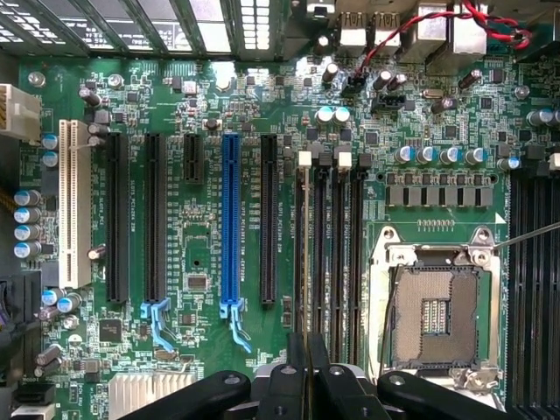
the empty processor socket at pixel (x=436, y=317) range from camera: 7.7 inches.
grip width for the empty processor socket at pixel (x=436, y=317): 1.9 inches.
